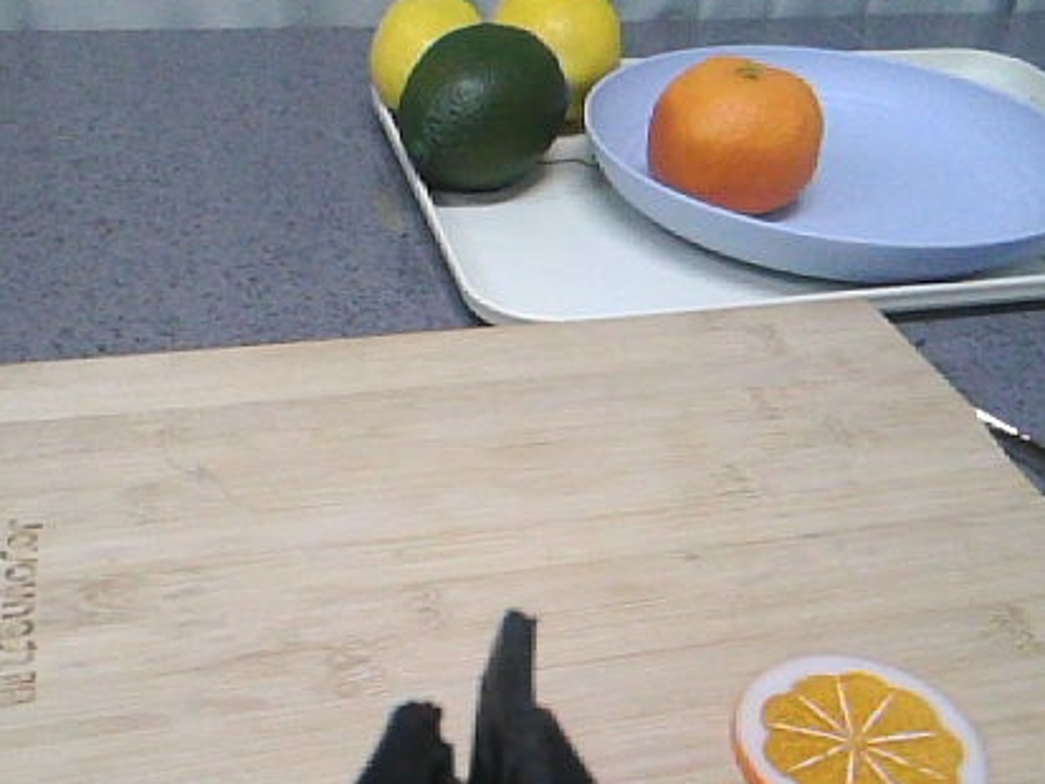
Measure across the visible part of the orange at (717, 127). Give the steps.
Physical size ≈ 7.2 cm
Endpoints: (653, 109), (819, 157)
Size in the image = sqrt((819 - 653)^2 + (157 - 109)^2) = 173 px
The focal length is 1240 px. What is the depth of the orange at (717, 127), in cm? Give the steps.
Distance from the camera = focal length * physical size / size in the image = 1240 * 7.2 / 173 = 51.6 cm
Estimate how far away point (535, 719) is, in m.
0.11
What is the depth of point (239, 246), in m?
0.52
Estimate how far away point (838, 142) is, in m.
0.64
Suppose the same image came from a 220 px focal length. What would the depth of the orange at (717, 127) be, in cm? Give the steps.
Distance from the camera = focal length * physical size / size in the image = 220 * 7.2 / 173 = 9.2 cm
